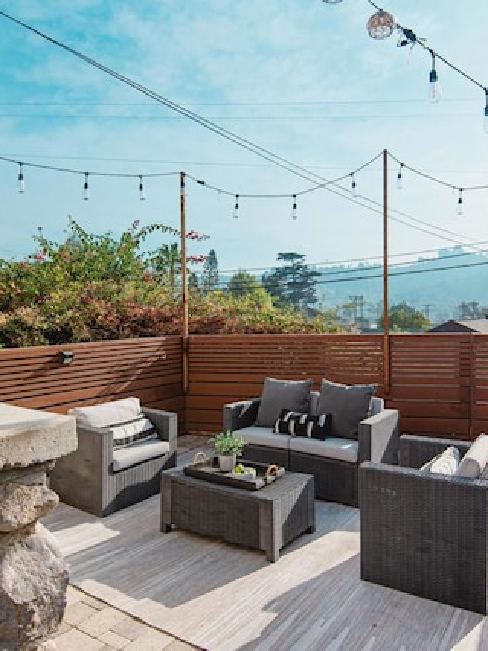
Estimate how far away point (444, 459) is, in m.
2.781
